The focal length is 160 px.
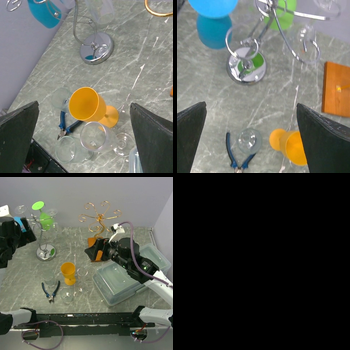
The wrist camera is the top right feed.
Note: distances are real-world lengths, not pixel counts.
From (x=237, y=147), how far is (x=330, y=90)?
0.41m

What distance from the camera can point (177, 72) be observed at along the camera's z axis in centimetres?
51.3

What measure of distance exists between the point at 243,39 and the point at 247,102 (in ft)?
0.79

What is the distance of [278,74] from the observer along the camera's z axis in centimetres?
60.3

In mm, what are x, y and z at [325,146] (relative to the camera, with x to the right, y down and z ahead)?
(35, 34, 88)

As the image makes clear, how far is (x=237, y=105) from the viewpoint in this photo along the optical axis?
21.19 inches

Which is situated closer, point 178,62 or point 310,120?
point 310,120

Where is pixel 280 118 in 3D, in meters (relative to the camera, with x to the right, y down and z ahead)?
(0.061, 0.117, 0.567)

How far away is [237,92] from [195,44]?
0.23 metres

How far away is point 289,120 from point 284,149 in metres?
0.19

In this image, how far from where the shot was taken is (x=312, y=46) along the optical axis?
0.67 m

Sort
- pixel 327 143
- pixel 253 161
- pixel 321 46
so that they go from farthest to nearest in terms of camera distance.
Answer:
pixel 321 46, pixel 253 161, pixel 327 143

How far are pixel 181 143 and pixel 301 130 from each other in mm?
93

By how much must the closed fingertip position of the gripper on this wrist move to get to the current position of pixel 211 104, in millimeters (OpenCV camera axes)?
(-164, 44, 369)

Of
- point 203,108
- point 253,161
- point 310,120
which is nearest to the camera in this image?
point 310,120

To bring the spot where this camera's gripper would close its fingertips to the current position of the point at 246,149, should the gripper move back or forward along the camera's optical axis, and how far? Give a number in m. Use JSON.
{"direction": "forward", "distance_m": 0.365}

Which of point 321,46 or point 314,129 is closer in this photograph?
point 314,129

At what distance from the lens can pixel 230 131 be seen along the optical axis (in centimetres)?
51.4

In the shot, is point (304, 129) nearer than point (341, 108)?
Yes

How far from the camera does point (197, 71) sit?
529 millimetres

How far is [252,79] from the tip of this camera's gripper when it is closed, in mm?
409

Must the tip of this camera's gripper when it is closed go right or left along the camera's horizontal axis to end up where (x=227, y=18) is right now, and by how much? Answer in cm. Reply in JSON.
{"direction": "left", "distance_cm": 6.1}

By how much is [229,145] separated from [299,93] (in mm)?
315

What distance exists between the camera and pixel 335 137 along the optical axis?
0.252ft

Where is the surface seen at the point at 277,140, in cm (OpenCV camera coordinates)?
(4.8, 18.9, 54.5)

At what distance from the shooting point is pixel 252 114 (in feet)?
1.79

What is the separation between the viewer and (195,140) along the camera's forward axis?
0.400ft
